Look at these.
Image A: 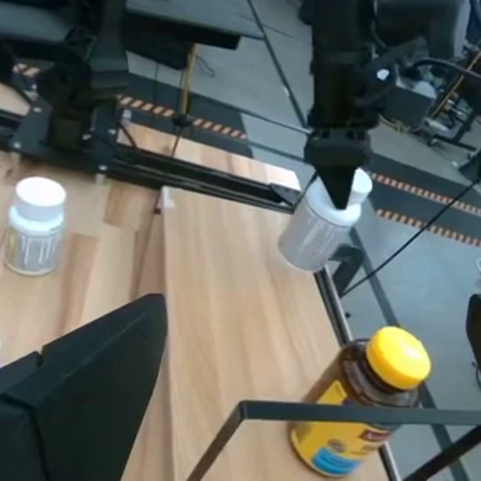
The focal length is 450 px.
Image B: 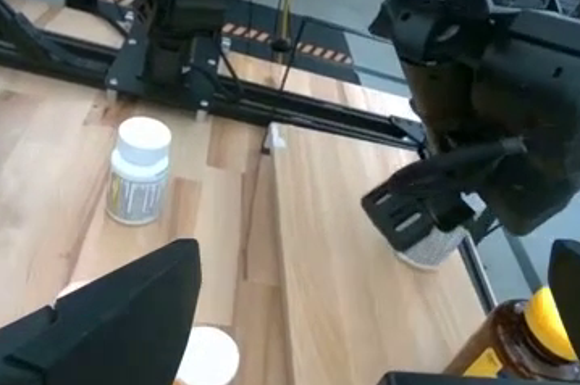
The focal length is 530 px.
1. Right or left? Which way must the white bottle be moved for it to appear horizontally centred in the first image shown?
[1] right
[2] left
[2] left
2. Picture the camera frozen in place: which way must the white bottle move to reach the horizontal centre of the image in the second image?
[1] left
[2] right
[2] right
